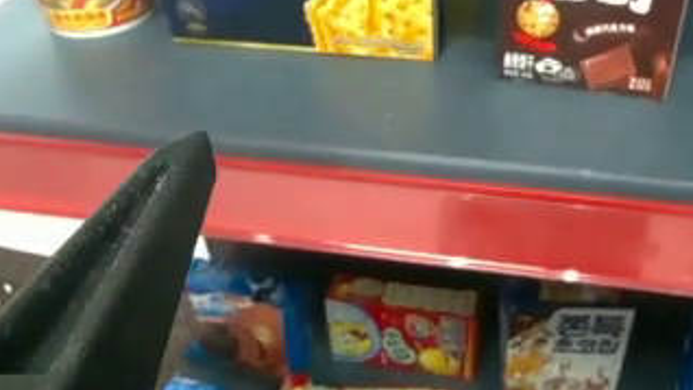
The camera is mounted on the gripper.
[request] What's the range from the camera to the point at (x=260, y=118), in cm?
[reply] 35.7 centimeters.
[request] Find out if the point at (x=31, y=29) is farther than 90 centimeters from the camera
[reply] Nope.
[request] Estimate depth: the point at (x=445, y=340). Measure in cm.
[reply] 64.5 centimeters.
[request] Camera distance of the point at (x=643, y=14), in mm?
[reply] 323 millimeters.
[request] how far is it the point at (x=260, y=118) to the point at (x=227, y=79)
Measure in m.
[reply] 0.044 meters.
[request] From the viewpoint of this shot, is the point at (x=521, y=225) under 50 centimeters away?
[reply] Yep.
